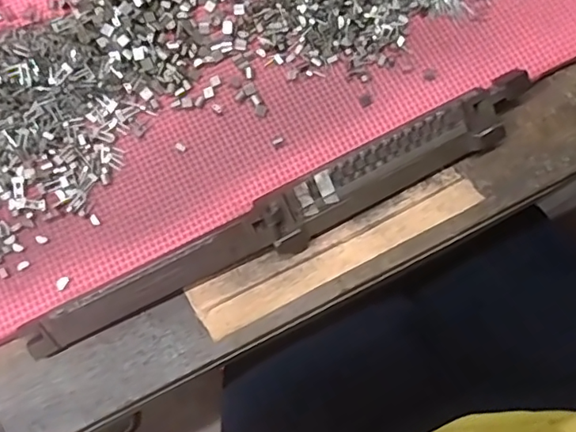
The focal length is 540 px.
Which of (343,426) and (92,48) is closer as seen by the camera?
(92,48)

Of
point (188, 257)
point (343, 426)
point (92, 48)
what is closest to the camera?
point (188, 257)

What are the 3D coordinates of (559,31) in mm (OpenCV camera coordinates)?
(167, -114, 331)

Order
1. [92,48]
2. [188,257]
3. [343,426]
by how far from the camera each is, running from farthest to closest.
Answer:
[343,426] > [92,48] > [188,257]

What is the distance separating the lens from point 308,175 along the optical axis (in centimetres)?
29.5

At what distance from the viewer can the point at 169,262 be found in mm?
284

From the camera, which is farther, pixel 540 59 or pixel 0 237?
pixel 540 59

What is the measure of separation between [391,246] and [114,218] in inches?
6.25

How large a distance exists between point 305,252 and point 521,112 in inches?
6.31

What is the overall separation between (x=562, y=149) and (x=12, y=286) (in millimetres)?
329

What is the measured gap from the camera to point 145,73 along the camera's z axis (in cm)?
31.9

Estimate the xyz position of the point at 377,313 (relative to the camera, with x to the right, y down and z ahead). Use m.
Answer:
(0.078, 0.086, 0.471)

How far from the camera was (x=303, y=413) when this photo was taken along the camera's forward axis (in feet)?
1.470

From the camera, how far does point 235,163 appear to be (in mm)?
310

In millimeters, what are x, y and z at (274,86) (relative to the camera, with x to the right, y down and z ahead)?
(-8, -78, 321)

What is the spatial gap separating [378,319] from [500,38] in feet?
0.818

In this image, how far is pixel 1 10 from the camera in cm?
33.4

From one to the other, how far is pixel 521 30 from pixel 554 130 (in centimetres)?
6.5

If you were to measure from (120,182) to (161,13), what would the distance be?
0.109 meters

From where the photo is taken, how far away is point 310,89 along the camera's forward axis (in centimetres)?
32.1

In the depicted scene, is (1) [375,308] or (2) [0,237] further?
(1) [375,308]

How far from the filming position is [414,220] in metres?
0.314

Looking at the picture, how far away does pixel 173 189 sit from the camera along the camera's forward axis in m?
0.307
